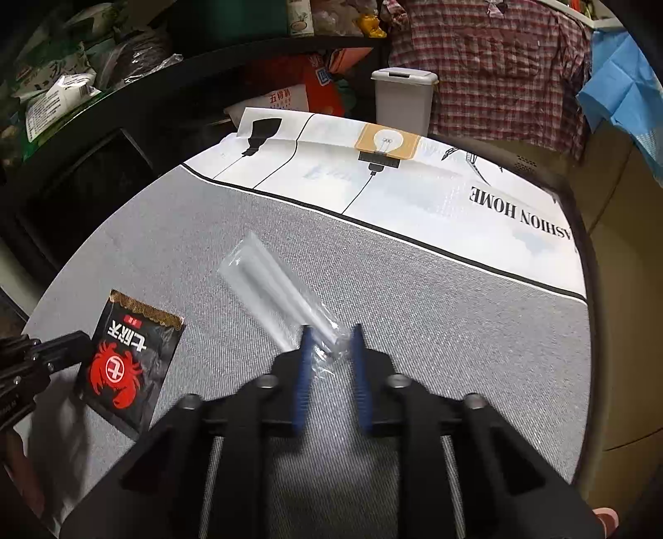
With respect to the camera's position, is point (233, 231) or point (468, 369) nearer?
point (468, 369)

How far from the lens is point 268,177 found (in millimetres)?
239

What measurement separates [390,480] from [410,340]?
7.3cm

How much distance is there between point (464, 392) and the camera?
0.103 metres

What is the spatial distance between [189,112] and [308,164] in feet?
1.275

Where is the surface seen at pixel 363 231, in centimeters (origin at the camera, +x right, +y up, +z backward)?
(2.3, 2.9, -18.0)

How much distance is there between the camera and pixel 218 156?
0.927ft

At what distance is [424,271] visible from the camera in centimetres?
15.3

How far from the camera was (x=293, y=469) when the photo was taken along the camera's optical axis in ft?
0.294

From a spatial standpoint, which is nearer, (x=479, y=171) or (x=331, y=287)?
(x=331, y=287)

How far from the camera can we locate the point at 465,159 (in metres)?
0.205

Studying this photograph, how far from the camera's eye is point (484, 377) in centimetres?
10.5

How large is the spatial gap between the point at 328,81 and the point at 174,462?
842mm

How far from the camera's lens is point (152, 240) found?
194mm

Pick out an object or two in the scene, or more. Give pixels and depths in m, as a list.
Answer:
- white lidded bin (403, 97): 0.646 m
- white printed cloth (414, 183): 0.204 m

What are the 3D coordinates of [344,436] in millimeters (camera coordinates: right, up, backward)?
(6, -75, -99)

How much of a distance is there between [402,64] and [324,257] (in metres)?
0.993

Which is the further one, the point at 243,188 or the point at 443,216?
the point at 243,188
